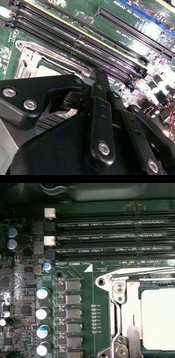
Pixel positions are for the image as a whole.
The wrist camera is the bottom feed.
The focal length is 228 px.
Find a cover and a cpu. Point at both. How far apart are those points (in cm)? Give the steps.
Cover: at (122, 314), depth ~ 16.6 cm
Cpu: at (170, 318), depth ~ 16.2 cm
Gap across the image ~ 3.3 cm
Depth gap = 16.6 - 16.2 = 0.4 cm
Straight-line distance = sqrt(gap across the image**2 + depth gap**2) = sqrt(3.3**2 + 0.4**2) = 3.3 cm
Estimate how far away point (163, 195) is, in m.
0.174
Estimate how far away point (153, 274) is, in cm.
17.0
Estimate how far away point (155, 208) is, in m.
0.176
